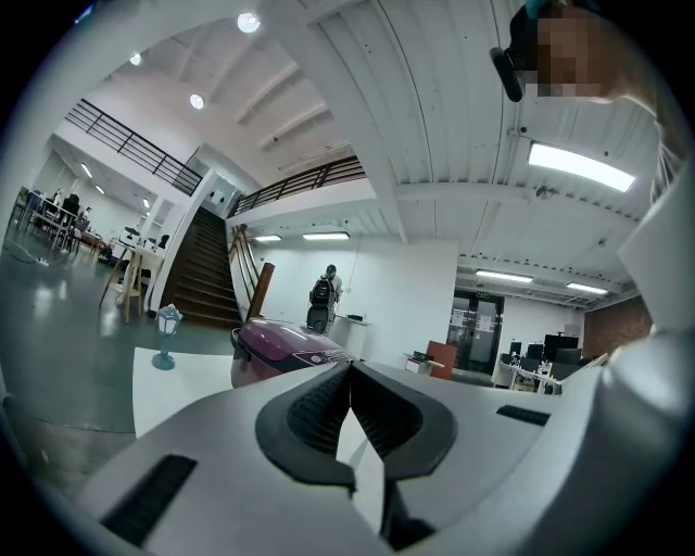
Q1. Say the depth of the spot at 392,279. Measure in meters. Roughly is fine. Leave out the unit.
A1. 3.01

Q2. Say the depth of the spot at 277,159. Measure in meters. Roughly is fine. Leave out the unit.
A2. 5.90

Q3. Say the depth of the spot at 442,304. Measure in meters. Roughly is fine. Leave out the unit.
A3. 2.49

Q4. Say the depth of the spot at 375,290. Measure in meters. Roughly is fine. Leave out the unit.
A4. 3.10

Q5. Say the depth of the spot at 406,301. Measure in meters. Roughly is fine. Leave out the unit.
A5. 2.78

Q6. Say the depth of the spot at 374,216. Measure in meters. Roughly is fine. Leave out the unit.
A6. 2.87

